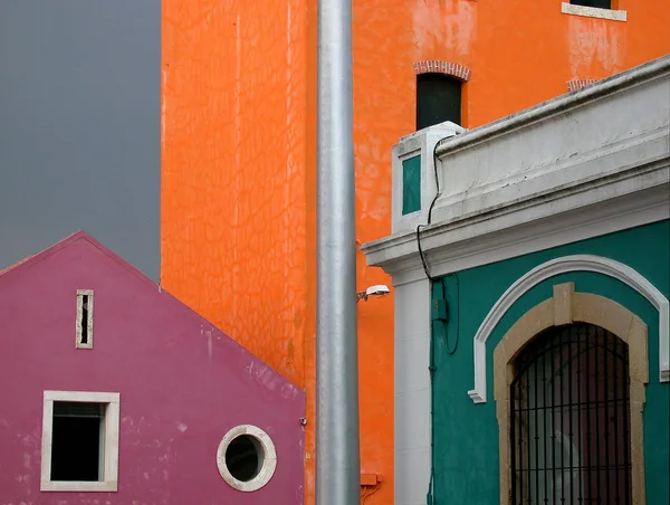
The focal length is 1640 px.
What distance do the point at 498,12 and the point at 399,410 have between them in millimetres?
11898

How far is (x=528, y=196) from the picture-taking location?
1305 cm

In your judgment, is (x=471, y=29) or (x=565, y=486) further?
(x=471, y=29)

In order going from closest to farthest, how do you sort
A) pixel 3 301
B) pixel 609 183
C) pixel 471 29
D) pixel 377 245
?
pixel 609 183
pixel 377 245
pixel 3 301
pixel 471 29

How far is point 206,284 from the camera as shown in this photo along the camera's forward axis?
2691 centimetres

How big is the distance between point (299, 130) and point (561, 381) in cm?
1122

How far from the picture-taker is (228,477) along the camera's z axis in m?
22.2

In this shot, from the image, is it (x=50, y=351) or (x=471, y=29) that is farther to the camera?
(x=471, y=29)

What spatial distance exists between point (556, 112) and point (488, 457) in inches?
115

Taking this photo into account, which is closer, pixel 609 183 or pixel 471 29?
pixel 609 183

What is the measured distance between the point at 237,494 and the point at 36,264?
419cm

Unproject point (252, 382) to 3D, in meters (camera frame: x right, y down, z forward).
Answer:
(-1.13, 1.79, 22.53)

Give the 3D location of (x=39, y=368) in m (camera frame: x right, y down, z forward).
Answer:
(-3.79, 1.48, 20.97)

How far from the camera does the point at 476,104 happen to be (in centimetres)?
2516

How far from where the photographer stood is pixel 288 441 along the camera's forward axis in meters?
22.8

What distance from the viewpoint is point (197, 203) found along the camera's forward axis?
27.4 m

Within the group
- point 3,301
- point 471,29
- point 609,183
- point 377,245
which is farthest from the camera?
point 471,29

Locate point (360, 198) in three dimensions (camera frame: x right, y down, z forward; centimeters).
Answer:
(37, -79, 2392)

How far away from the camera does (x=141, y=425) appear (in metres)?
21.6

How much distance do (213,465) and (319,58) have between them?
10797 mm

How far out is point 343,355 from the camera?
11.7 m

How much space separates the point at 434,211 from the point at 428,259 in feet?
1.44

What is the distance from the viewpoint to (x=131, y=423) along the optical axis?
21.5 metres
